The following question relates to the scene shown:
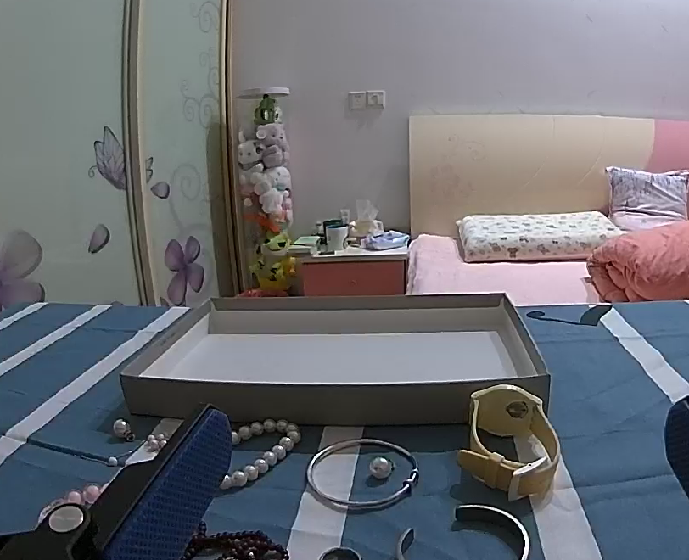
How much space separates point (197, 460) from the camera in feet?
0.327

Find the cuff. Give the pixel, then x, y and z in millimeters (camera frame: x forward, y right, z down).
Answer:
(463, 557), at (231, 53, 139)

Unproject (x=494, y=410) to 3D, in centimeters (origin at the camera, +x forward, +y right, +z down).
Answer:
(32.7, 9.6, 8.6)

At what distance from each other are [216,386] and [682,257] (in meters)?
1.227

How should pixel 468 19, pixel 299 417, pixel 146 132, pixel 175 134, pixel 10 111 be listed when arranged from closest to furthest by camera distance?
pixel 299 417, pixel 10 111, pixel 146 132, pixel 175 134, pixel 468 19

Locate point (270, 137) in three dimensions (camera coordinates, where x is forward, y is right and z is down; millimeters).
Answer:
(2262, -343, -621)

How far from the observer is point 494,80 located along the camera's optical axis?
2.241 meters

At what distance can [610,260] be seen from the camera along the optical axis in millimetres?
1433

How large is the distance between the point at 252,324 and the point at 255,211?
1854 millimetres

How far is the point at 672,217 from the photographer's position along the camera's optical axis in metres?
2.016

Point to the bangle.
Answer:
[360, 473]

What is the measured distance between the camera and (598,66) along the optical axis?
7.002ft

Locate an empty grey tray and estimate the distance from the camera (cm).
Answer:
[330,400], 36.2 cm

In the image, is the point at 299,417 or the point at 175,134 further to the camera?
the point at 175,134

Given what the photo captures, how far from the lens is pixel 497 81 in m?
2.239

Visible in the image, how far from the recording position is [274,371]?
18.43 inches

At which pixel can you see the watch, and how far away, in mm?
(512, 439), 330 mm

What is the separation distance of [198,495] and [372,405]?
269 millimetres

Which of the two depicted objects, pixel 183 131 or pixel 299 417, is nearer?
pixel 299 417

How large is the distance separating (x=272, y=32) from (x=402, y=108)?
29.70 inches

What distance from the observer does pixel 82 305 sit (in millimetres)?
702
